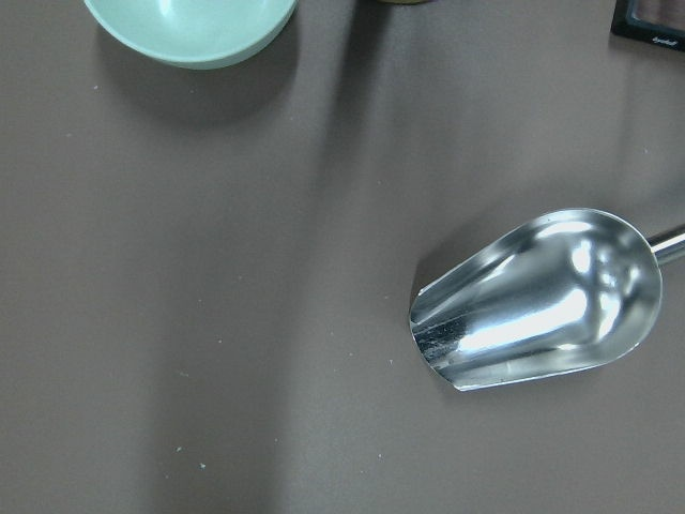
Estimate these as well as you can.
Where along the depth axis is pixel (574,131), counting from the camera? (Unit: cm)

33.4 cm, roughly.

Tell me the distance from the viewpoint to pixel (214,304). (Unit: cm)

It's 33.1 cm away.

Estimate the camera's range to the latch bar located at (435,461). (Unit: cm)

I can't see the latch bar here.

